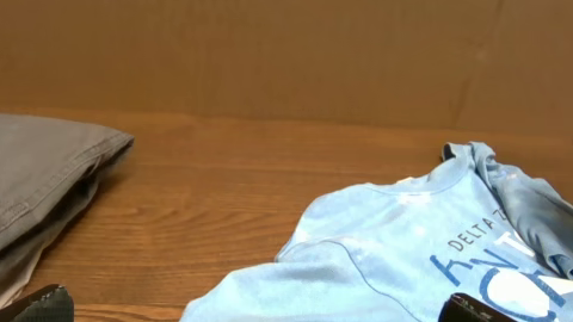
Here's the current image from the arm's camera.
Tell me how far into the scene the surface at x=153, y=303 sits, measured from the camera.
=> approx. 285 mm
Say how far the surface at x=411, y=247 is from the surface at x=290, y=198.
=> approx. 134 mm
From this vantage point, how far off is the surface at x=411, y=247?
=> approx. 378 mm
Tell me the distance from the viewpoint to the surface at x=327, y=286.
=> approx. 321 mm
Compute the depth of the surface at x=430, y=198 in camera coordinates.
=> approx. 450 mm
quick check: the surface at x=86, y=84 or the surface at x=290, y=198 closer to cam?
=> the surface at x=290, y=198
